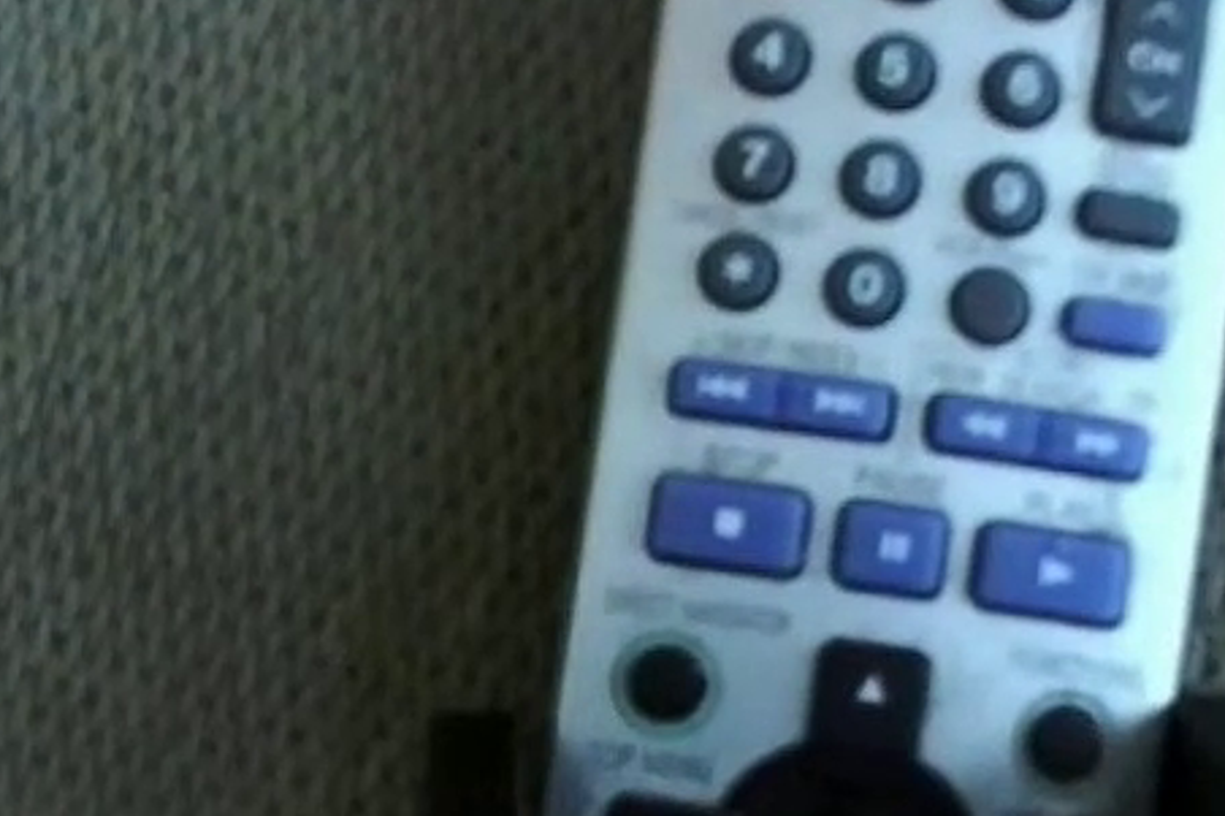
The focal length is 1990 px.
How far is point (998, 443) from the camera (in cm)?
16.3
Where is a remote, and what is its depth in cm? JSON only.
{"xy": [922, 364], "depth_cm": 16.4}
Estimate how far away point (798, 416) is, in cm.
16.4
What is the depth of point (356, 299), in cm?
19.3
